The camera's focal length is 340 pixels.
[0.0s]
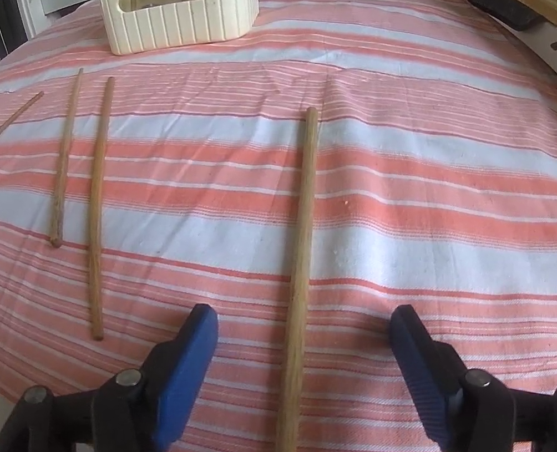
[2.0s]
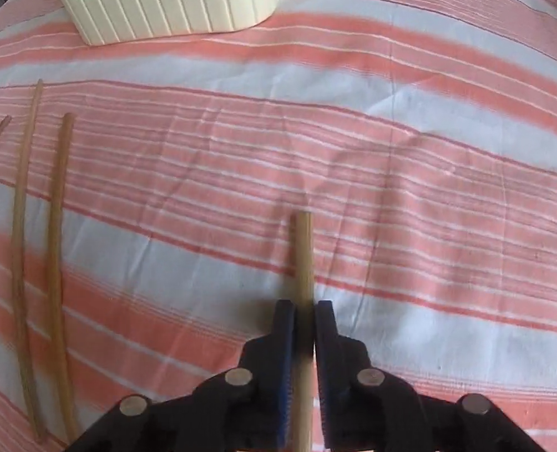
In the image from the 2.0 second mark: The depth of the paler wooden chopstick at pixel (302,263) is 132 mm.
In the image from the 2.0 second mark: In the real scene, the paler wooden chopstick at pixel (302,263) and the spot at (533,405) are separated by 118 mm, point to point.
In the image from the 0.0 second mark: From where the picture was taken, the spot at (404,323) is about 99 mm away.
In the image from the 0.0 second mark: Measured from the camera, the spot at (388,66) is 250 mm away.
